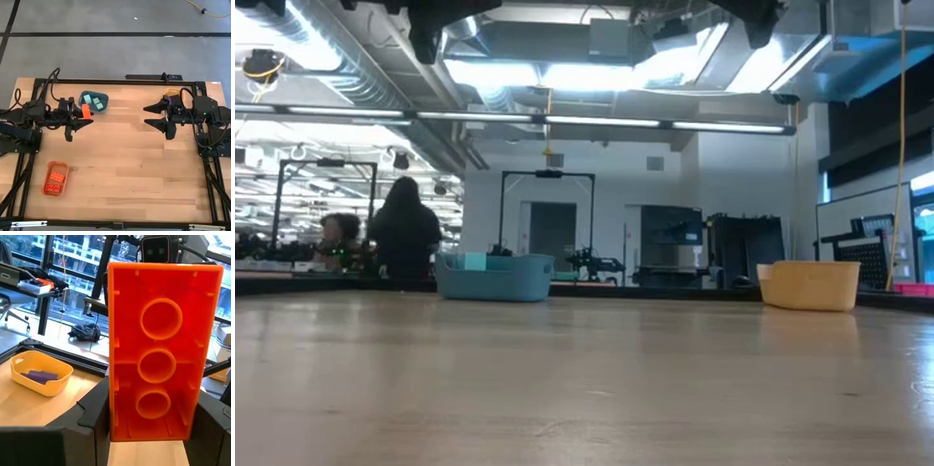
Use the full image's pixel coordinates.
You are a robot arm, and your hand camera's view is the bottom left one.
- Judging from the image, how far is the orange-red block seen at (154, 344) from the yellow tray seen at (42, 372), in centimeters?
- 57.2 centimeters
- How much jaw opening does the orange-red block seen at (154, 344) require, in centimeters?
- 3.5 centimeters
